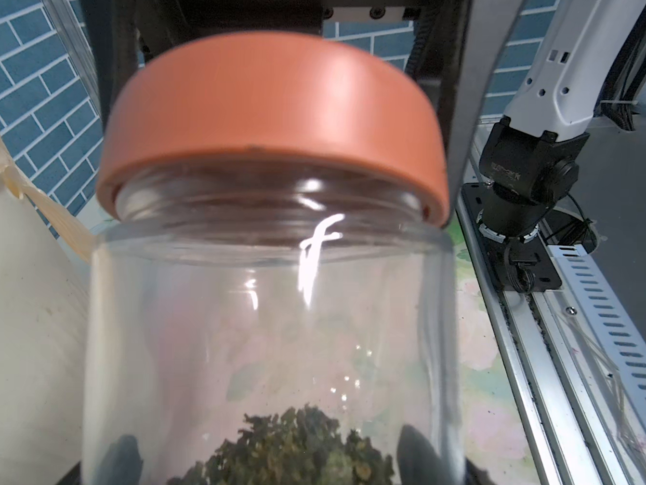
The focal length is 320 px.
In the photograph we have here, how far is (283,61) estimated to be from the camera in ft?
0.15

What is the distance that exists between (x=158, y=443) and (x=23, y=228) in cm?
19.5

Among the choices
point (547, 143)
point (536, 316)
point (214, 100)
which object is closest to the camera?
point (214, 100)

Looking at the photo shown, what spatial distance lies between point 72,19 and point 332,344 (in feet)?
2.75

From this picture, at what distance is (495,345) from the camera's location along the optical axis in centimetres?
38.8

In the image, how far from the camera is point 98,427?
51 millimetres

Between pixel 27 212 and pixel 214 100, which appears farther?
pixel 27 212

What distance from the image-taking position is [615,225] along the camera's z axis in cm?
50.8

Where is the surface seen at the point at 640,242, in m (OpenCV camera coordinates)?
(0.398, 0.001, 0.486)

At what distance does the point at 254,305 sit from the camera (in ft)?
0.17

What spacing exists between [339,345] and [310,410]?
0.42 inches

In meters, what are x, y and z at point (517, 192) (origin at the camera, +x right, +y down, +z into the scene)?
(0.224, -0.055, 0.428)

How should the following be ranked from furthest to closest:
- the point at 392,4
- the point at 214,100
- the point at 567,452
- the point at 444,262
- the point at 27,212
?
the point at 567,452 > the point at 27,212 > the point at 392,4 > the point at 444,262 > the point at 214,100

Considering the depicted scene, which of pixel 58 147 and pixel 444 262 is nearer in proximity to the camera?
pixel 444 262

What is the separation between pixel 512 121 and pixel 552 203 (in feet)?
0.32

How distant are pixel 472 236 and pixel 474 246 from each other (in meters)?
0.02

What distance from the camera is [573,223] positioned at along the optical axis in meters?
0.51

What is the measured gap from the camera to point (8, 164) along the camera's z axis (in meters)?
0.17

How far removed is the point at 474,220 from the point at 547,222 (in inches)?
3.74

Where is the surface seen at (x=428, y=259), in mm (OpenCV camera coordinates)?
(19, 3, 63)

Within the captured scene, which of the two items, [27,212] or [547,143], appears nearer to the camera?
[27,212]

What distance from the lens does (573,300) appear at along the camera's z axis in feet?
1.39

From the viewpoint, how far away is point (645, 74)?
636mm
